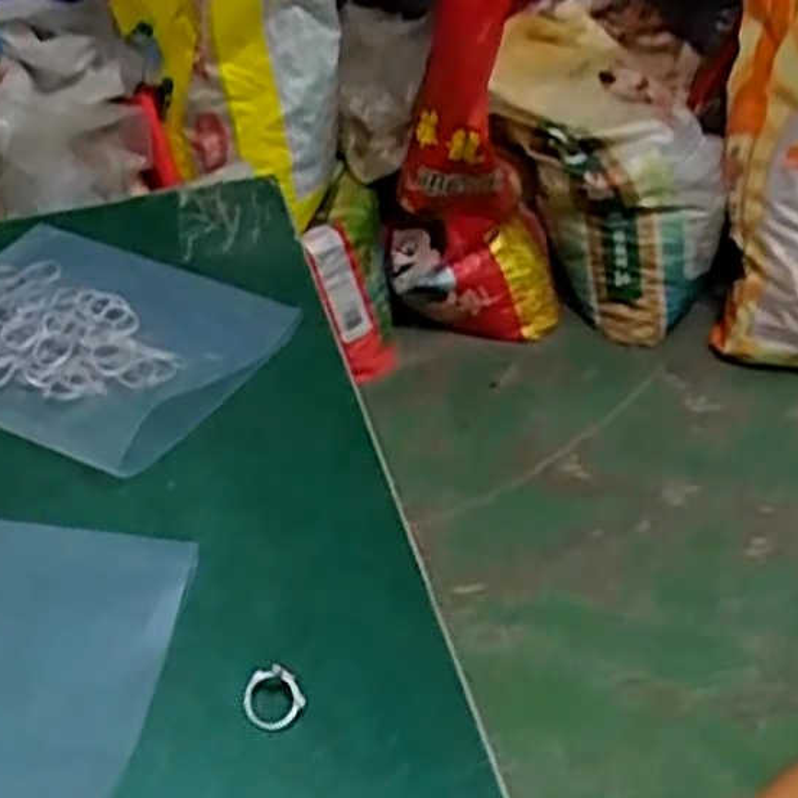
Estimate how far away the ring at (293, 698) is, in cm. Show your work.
Opposite edges: (274, 663), (274, 732)
True size ≈ 2.5 cm
Size in pixels = 732 - 663 = 69 px
Focal length ≈ 1080 px
Distance from the camera = focal length · true size / size in pixels = 1080 · 2.5 / 69 = 39.1 cm
